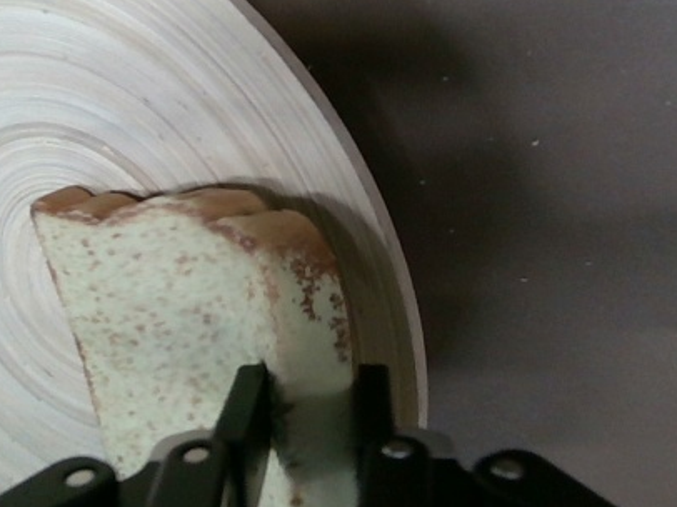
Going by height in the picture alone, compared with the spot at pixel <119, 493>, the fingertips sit higher.
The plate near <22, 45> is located 15.0 cm from the end effector's fingertips.
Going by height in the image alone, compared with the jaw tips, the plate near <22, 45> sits higher.
